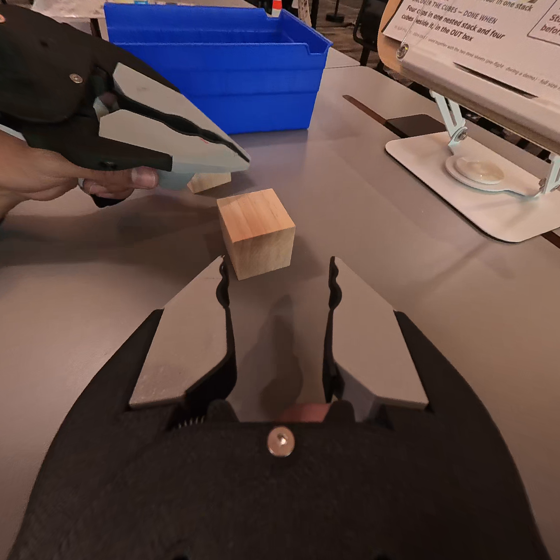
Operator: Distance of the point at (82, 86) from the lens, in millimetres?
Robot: 139 mm.
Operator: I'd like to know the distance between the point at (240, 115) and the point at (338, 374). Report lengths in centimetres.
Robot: 38.1 cm.
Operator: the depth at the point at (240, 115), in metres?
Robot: 0.336 m.
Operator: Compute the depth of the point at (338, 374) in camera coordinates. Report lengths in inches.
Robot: 2.7 in.
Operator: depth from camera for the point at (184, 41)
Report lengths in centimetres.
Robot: 39.8 cm.
